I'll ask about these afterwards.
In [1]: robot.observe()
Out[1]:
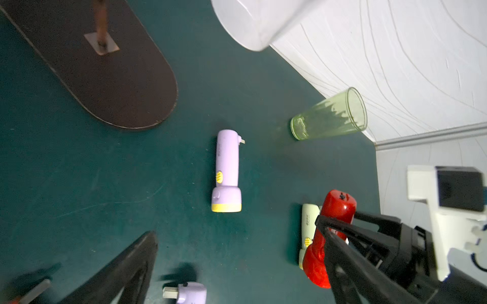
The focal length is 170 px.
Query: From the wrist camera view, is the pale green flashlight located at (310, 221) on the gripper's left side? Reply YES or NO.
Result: NO.
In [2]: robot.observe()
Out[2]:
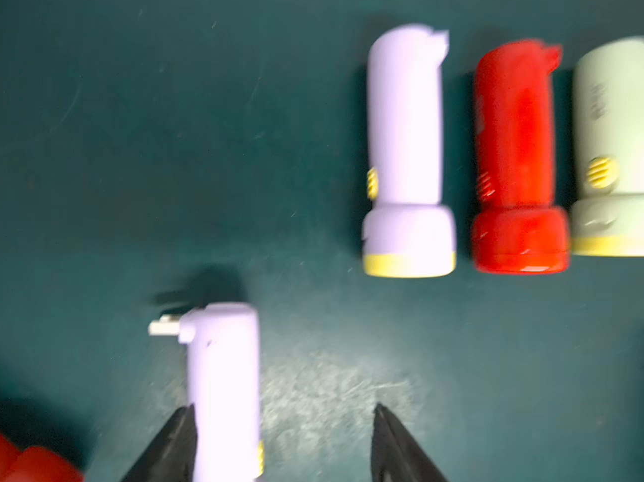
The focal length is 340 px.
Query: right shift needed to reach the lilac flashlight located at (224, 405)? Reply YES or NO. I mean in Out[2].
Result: NO.
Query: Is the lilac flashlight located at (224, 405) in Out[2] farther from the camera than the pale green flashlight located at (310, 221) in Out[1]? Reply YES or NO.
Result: NO.
